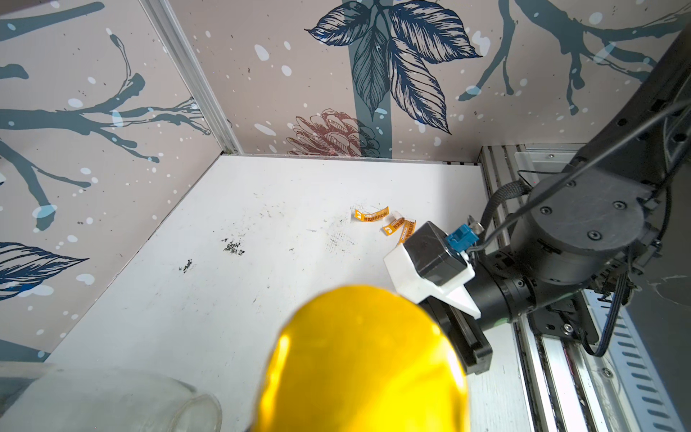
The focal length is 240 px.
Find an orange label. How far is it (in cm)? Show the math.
Location: (375, 216)
Edges: (355, 216), (388, 213)
Apparent size = √((388 − 355)² + (216 − 213)²) = 33 px
True size ≈ 6.7 cm
Distance = focal length × true size ÷ apparent size = 240 × 6.7 ÷ 33 = 48.7 cm
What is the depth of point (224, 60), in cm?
58.6
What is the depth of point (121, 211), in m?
0.522
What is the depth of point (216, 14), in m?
0.513
